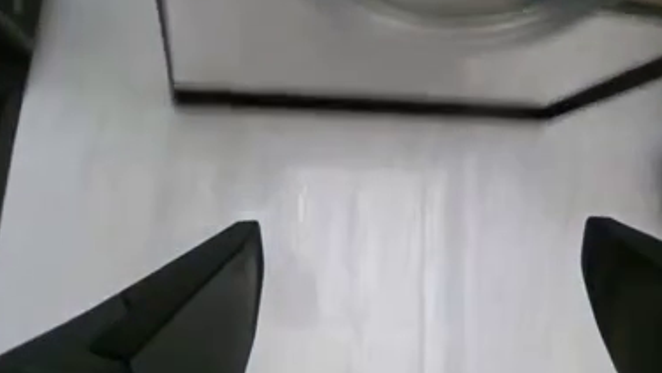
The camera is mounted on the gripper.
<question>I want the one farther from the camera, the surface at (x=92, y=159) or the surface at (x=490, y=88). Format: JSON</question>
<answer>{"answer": "surface at (x=490, y=88)"}</answer>
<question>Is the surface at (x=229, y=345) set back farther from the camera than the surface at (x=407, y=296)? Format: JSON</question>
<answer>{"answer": false}</answer>
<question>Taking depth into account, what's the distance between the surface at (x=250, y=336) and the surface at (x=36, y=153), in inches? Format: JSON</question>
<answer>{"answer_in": 8.1}</answer>
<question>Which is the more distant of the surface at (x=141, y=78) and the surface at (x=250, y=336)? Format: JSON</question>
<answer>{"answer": "surface at (x=141, y=78)"}</answer>
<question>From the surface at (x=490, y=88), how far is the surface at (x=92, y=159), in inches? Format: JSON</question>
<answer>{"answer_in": 8.3}</answer>
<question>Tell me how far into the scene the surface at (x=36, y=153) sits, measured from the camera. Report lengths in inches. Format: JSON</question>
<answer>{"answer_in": 10.4}</answer>
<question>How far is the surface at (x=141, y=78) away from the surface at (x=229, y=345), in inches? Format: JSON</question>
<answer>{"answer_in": 8.6}</answer>
